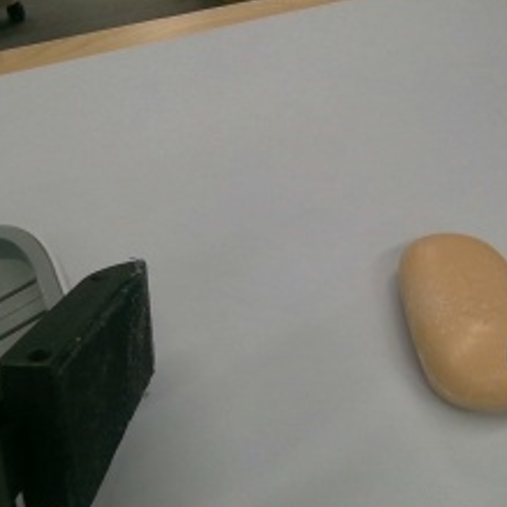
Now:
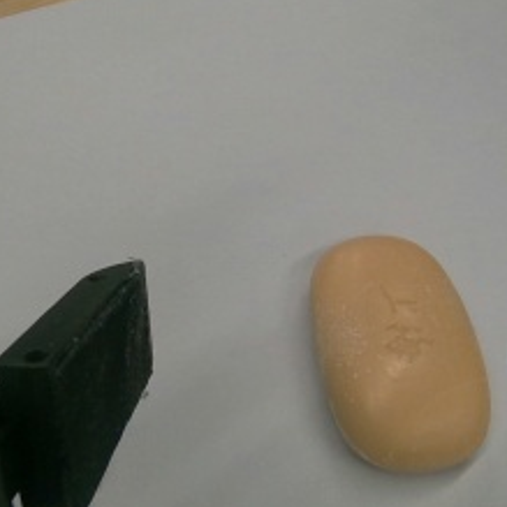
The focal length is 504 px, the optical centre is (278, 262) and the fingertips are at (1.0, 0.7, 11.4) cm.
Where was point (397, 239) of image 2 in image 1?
[468, 237]
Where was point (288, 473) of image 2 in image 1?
[383, 406]
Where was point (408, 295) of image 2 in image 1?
[481, 276]
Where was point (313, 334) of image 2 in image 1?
[404, 302]
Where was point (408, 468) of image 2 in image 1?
[483, 405]
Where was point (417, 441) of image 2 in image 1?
[492, 383]
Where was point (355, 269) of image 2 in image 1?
[437, 256]
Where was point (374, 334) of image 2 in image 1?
[455, 302]
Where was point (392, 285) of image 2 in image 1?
[468, 269]
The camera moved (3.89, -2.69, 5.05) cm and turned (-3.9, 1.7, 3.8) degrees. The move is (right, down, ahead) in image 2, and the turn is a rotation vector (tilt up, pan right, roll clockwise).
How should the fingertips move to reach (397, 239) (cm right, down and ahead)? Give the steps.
Same point in image 1: (468, 237)
Lens distortion: small
Without the rotation = (468, 237) rotated by (3.9, -1.7, -3.8) degrees = (449, 191)
Disparity in x = 449 - 397 = 52 px
Pixels from centre = 449 - 278 = 171 px
Depth = (focal length × move right - pixels from centre × move ahead) / disparity = (504 × 3.89 - 171 × 5.05) / 52 = (1960.56 - 863.55) / 52 = 1097.01 / 52 = 21.1 cm
Right of the camera = (x - centre x) × depth / focal length = (397 - 278) × 21.1 / 504 = 5.0 cm
Down from the camera = (y - centre y) × depth / focal length = (239 - 262) × 21.1 / 504 = -1.0 cm
From the fingertips = (right, down, depth) - fingertips = (5.0, -1.0, 21.1) - (1.0, 0.7, 11.4) = (4.0, -1.7, 9.7) cm
Between the fingers? no
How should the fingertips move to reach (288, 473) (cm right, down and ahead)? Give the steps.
Same point in image 1: (383, 406)
Lens distortion: small
Without the rotation = (383, 406) rotated by (3.9, -1.7, -3.8) degrees = (374, 362)
Disparity in y = 362 - 473 = -111 px
Pixels from centre = 362 - 262 = 100 px
Depth = (focal length × move down - pixels from centre × move ahead) / disparity = (504 × (-2.69) - 100 × 5.05) / (-111) = (-1355.76 - 505) / (-111) = -1860.76 / (-111) = 16.8 cm
Right of the camera = (x - centre x) × depth / focal length = (288 - 278) × 16.8 / 504 = 0.3 cm
Down from the camera = (y - centre y) × depth / focal length = (473 - 262) × 16.8 / 504 = 7.0 cm
From the fingertips = (right, down, depth) - fingertips = (0.3, 7.0, 16.8) - (1.0, 0.7, 11.4) = (-0.7, 6.3, 5.4) cm
Between the fingers? no
